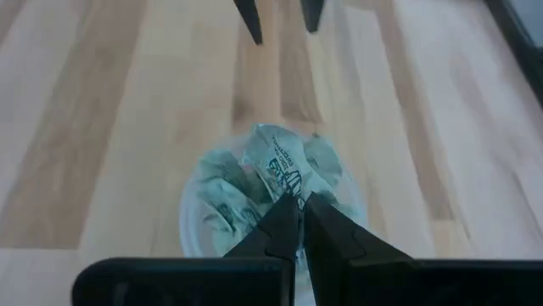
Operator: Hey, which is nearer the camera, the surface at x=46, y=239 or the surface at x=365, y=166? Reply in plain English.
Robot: The closer one is the surface at x=46, y=239.
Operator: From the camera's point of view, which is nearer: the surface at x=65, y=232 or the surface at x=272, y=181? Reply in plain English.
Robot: It looks like the surface at x=272, y=181 is nearer.
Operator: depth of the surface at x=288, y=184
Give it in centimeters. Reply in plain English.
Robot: 14.0 centimeters, roughly.
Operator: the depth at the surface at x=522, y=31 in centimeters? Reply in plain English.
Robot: Approximately 40.7 centimeters.
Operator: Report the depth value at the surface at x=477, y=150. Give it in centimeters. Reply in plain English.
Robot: 29.4 centimeters.
